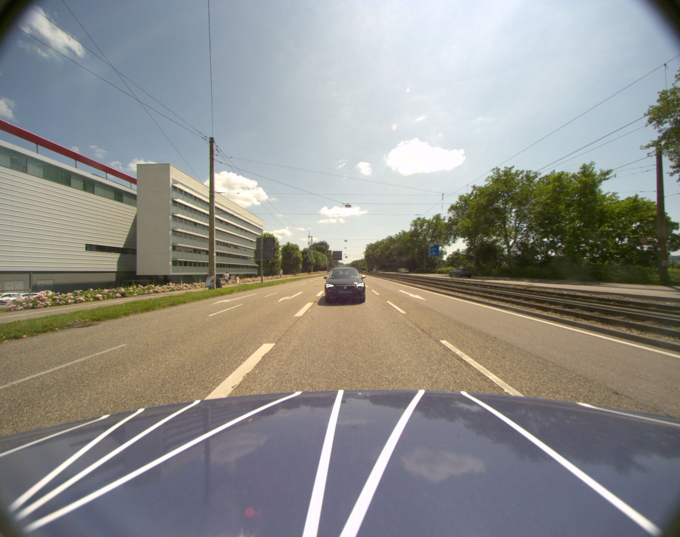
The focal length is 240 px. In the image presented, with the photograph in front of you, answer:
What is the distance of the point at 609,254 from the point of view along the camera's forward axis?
27140 mm

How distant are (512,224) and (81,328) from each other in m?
49.9

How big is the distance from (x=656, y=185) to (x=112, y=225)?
291 ft

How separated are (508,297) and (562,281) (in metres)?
19.8

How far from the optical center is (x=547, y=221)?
1285 inches

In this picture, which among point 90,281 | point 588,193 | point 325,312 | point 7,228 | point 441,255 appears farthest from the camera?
point 441,255

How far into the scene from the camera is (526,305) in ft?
33.9

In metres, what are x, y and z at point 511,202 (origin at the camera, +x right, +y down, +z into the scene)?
(29.38, -11.84, 41.15)

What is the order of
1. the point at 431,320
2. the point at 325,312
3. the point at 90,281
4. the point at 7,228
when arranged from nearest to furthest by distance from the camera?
the point at 431,320 < the point at 325,312 < the point at 7,228 < the point at 90,281

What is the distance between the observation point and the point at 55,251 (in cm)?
4593

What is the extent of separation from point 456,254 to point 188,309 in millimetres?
69158

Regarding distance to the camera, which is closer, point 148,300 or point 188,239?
point 148,300

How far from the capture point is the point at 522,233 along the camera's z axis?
1399 inches

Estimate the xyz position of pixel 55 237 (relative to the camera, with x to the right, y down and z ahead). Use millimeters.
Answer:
(-54916, -6346, 45843)

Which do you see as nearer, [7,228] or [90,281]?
[7,228]

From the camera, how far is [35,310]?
10.3 m

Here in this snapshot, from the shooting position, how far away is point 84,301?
12.5 m

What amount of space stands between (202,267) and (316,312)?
6632cm

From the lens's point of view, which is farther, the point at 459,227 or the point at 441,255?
the point at 441,255

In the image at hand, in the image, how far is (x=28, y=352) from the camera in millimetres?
5427

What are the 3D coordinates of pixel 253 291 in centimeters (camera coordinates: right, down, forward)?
(-719, 168, 1960)

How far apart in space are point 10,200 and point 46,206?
4777 millimetres

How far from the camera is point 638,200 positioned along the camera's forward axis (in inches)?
922
